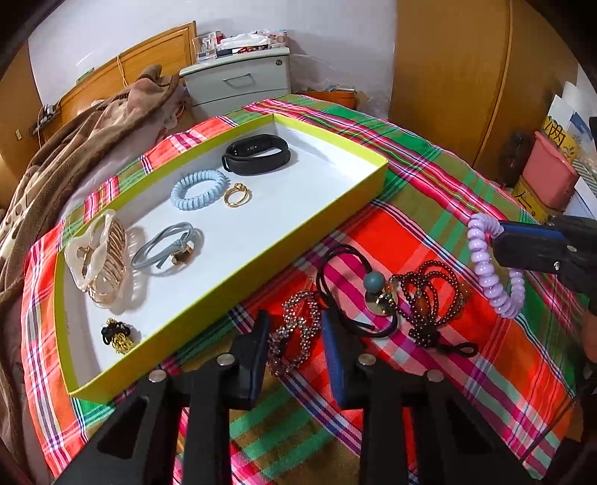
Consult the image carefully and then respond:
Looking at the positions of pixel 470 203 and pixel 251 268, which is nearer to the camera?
pixel 251 268

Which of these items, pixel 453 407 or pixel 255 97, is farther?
pixel 255 97

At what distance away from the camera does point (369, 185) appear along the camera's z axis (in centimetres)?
15.4

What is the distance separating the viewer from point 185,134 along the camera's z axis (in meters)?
0.28

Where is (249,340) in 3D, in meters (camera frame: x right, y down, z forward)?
(-0.019, 0.035, 0.091)

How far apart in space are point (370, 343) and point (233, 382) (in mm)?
79

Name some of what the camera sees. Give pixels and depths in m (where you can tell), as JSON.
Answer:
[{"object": "grey cord tie", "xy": [164, 246]}, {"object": "plaid bedspread", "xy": [449, 367], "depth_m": 0.101}, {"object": "beaded bracelet", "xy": [287, 347]}, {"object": "blue coil tie", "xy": [198, 190]}, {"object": "gold ring", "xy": [237, 194]}, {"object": "purple coil tie", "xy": [481, 268]}]

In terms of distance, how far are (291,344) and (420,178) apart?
0.19 meters

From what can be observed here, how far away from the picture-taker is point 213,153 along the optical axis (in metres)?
0.21

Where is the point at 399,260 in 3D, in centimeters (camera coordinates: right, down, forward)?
(7.1, 0.3, 14.5)

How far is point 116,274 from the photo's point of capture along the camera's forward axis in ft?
0.43

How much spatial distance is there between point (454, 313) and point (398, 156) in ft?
0.59

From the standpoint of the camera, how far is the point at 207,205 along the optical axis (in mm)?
183

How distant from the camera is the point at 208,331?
0.12 m

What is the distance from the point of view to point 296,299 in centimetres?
13.3

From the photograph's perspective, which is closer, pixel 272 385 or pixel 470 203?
pixel 272 385

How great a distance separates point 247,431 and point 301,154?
23.6 cm

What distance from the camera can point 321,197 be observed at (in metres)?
0.18
